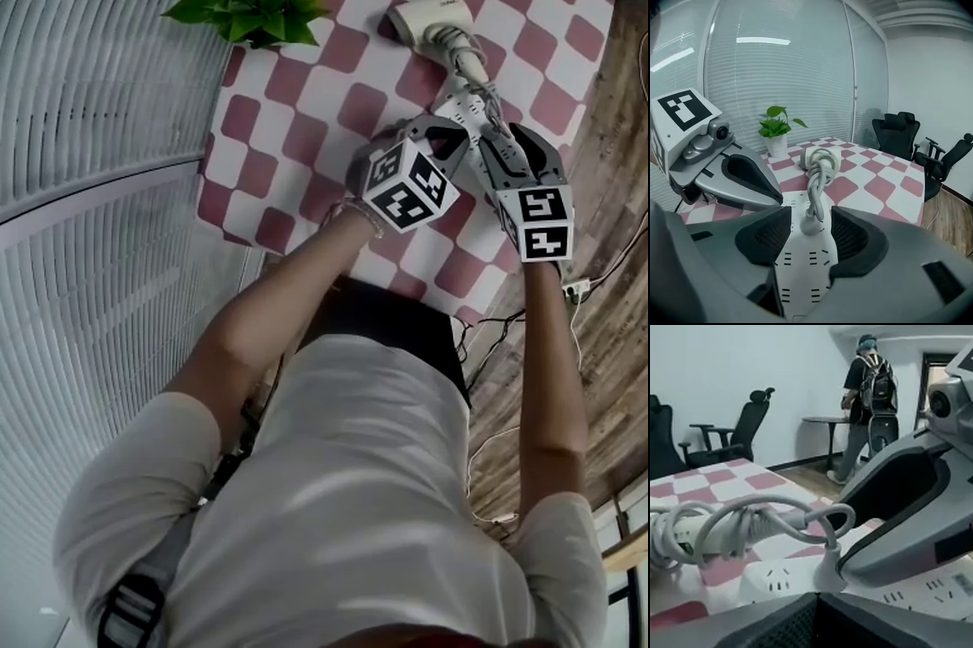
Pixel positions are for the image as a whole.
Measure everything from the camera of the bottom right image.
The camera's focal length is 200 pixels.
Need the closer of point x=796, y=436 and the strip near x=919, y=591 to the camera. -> the strip near x=919, y=591
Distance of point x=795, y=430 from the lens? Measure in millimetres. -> ~2678 millimetres
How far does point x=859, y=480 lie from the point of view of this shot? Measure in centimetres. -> ~16 centimetres
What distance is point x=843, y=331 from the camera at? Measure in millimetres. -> ~2358 millimetres
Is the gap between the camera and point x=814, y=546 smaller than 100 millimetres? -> nope
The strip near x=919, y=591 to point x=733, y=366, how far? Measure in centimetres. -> ~237 centimetres
